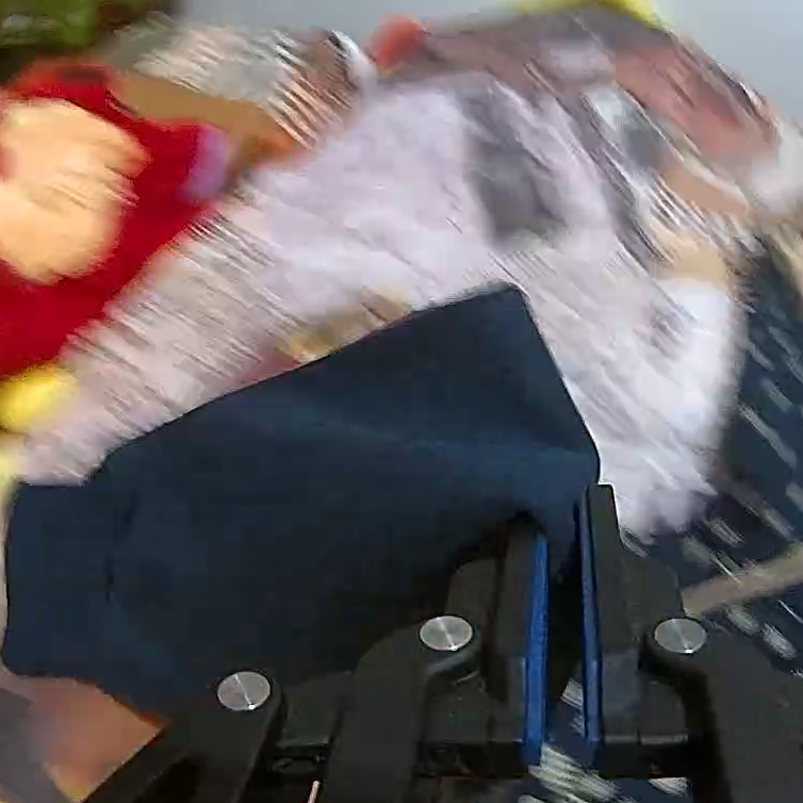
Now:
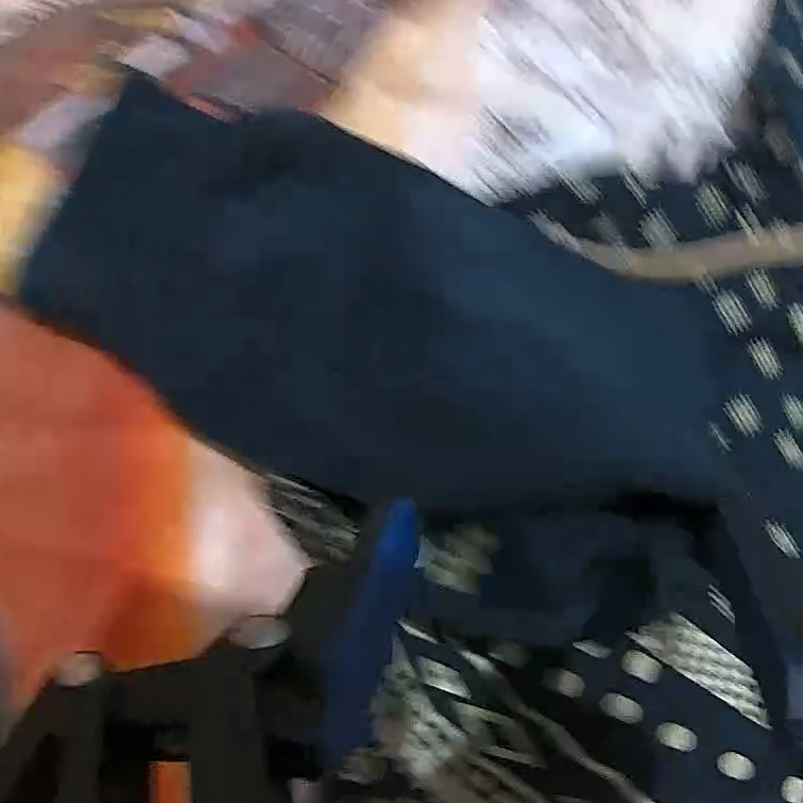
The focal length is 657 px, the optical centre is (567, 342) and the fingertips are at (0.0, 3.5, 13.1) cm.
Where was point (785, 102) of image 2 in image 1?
[749, 460]
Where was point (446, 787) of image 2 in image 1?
out of view
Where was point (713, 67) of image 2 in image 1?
[691, 423]
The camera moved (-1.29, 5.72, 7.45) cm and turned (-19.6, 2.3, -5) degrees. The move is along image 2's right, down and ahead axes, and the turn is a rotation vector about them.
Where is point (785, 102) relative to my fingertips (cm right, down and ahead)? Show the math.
Same point in image 1: (749, 460)
Lens distortion: too large to triangulate
Depth ~ 26.2 cm
Right of the camera ~ 9.5 cm
Down from the camera ~ -10.5 cm
Offset = (right, down, depth) - fingertips = (9.5, -10.5, 26.2) - (0.0, 3.5, 13.1) = (9.5, -14.0, 13.1) cm
Between the fingers? no
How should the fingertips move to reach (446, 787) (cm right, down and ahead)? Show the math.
Same point in image 1: out of view, so can't triangulate
Depth ~ 15.5 cm
Right of the camera ~ -3.5 cm
Down from the camera ~ 12.8 cm
Offset = (right, down, depth) - fingertips = (-3.5, 12.8, 15.5) - (0.0, 3.5, 13.1) = (-3.5, 9.3, 2.4) cm
Between the fingers? no
